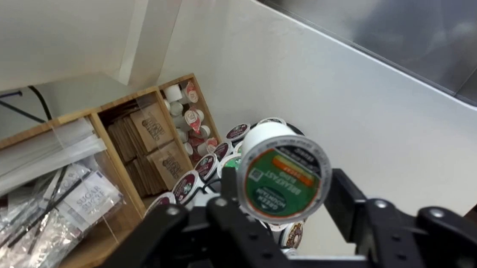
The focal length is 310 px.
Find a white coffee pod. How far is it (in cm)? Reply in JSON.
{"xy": [284, 182], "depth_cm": 16.0}
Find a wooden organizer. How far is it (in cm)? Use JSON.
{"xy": [127, 213], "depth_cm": 40.2}
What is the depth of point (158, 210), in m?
0.117
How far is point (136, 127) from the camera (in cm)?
48.1
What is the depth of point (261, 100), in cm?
57.0
